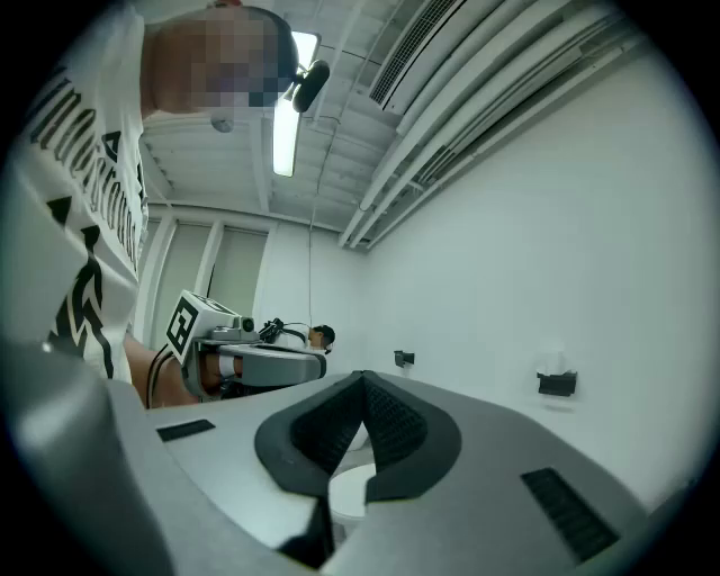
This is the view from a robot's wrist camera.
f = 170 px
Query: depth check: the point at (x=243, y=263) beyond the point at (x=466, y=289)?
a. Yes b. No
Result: a.
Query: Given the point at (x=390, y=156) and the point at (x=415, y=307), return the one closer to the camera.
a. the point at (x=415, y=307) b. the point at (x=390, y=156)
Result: b.
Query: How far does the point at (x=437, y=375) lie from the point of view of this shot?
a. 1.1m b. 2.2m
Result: a.
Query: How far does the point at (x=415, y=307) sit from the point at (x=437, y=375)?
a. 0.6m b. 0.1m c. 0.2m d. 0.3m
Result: a.
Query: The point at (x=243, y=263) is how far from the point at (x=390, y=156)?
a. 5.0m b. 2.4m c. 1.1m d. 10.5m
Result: b.
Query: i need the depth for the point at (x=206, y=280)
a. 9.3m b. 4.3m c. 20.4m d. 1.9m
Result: d.
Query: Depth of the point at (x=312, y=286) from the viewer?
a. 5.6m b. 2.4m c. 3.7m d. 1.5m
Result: b.
